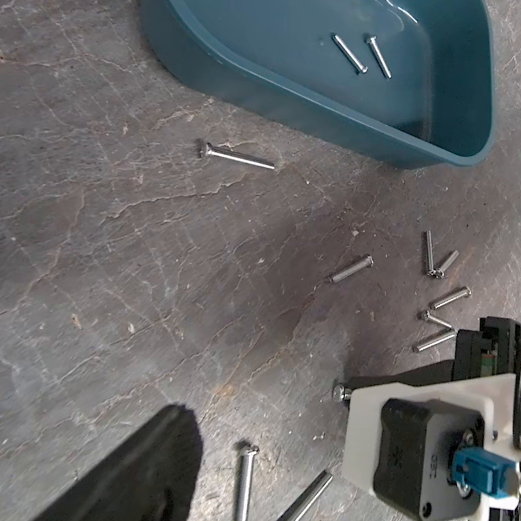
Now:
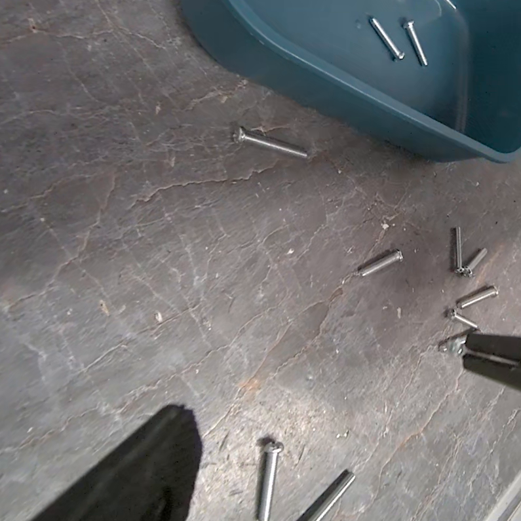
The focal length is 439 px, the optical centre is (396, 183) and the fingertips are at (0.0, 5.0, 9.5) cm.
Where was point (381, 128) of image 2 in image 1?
[347, 140]
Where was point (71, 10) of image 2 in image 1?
[37, 40]
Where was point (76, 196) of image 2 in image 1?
[46, 215]
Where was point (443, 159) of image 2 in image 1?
[411, 166]
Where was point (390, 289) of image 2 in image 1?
[362, 293]
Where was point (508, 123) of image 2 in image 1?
[471, 129]
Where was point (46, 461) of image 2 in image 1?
[22, 471]
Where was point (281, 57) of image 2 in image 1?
[242, 76]
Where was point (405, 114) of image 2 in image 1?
[369, 125]
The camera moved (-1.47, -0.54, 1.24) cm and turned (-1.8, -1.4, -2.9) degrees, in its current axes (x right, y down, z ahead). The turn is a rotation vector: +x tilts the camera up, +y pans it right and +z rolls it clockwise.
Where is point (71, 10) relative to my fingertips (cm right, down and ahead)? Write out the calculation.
In image 1: (37, 40)
Lens distortion: small
Without the rotation = (37, 40) rotated by (1.8, 1.4, 2.9) degrees = (59, 10)
Shift in x = 59 − 71 = -12 px
Pixels from centre = 59 − 396 = -337 px
Depth = (focal length × move right − pixels from centre × move ahead) ÷ shift = (439 × (-1.47) − (-337) × 1.24) ÷ (-12) = (-645.33 − (-417.88)) ÷ (-12) = -227.45 ÷ (-12) = 19.0 cm
Right of the camera ≈ -14.1 cm
Down from the camera ≈ -7.0 cm
From the fingertips = (right, down, depth) − fingertips = (-14.1, -7.0, 19.0) − (0.0, 5.0, 9.5) = (-14.1, -12.0, 9.5) cm
Would closing now pinch that exact spot? no
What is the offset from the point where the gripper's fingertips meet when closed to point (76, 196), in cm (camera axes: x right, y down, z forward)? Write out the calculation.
In image 1: (46, 215)
Lens distortion: small
Without the rotation = (46, 215) rotated by (1.8, 1.4, 2.9) degrees = (63, 184)
Shift in x = 63 − 76 = -13 px
Pixels from centre = 63 − 396 = -333 px
Depth = (focal length × move right − pixels from centre × move ahead) ÷ shift = (439 × (-1.47) − (-333) × 1.24) ÷ (-13) = (-645.33 − (-412.92)) ÷ (-13) = -232.41 ÷ (-13) = 17.9 cm
Right of the camera = (x − centre x) × depth ÷ focal length = (76 − 396) × 17.9 ÷ 439 = -13.0 cm
Down from the camera = (y − centre y) × depth ÷ focal length = (196 − 183) × 17.9 ÷ 439 = 0.5 cm
From the fingertips = (right, down, depth) − fingertips = (-13.0, 0.5, 17.9) − (0.0, 5.0, 9.5) = (-13.0, -4.5, 8.4) cm
Would closing now pinch that exact spot? no
